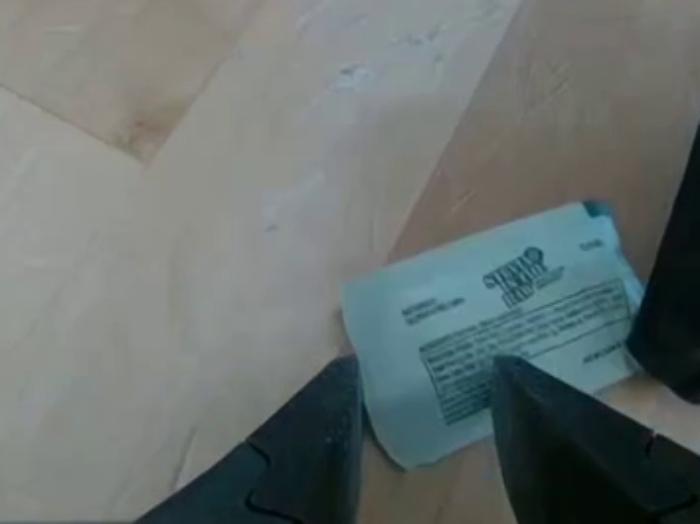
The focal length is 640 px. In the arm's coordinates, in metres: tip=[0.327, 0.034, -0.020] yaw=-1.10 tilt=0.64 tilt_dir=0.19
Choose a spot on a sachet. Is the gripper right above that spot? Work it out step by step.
Sachet: at (503, 323)
Spot straight below the gripper: (420, 376)
Error right in the image ≈ 0.013 m
Error up in the image ≈ 0.008 m
Image right, in the arm's axes = (cos(yaw), sin(yaw)) = (cos(-1.10), sin(-1.10)) = (0.454, -0.891)
Image up, in the arm's axes = (-sin(yaw), cos(yaw)) = (0.891, 0.454)
Move = error right · image right + error up · image up = 0.013 · (0.454, -0.891) + 0.008 · (0.891, 0.454) = (0.013, -0.008) m
Target = tip + move = (0.327, 0.034) + (0.013, -0.008) = (0.340, 0.026) m
Distance to move = √(0.013² + (-0.008)²) = 0.015 m
Lined up (within 0.02 m)? 0.015 < 0.02, so yes
